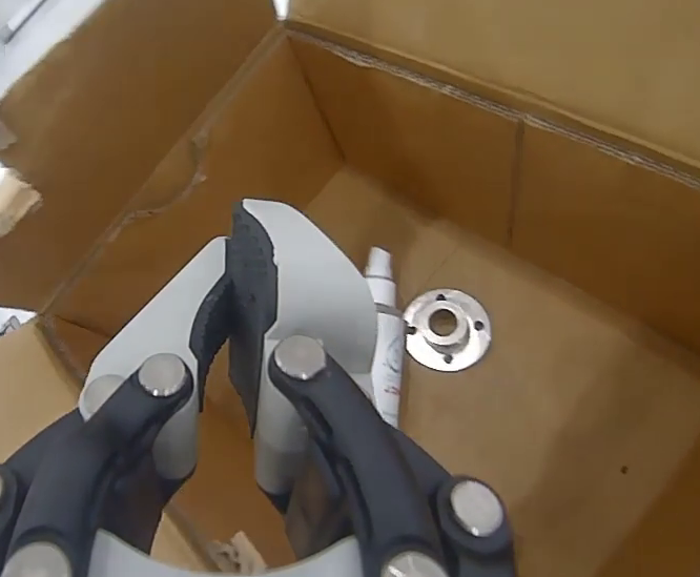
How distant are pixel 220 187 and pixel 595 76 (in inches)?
8.28

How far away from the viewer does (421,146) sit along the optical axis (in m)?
0.310

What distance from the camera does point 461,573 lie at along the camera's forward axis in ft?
0.229

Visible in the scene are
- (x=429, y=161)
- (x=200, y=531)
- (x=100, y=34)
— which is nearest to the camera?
(x=100, y=34)

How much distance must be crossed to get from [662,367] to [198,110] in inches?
12.07

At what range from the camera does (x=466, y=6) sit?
0.720 feet

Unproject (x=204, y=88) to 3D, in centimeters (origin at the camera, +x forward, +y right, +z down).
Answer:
(26.0, -8.0, -10.9)

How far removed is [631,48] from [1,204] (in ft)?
0.808

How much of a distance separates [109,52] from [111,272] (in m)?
0.140

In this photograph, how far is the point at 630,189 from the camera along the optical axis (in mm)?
229

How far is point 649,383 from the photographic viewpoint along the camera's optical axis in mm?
328

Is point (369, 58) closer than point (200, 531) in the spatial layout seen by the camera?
No

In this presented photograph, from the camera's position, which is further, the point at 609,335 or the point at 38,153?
the point at 609,335

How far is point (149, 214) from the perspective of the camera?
0.278 metres

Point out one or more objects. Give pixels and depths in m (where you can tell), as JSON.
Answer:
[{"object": "round metal flange", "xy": [448, 330], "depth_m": 0.360}, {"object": "white tube", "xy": [382, 324]}]

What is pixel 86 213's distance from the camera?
0.772 ft

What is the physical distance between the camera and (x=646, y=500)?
0.311 m

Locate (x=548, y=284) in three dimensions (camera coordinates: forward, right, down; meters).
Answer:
(0.357, 0.125, -0.003)
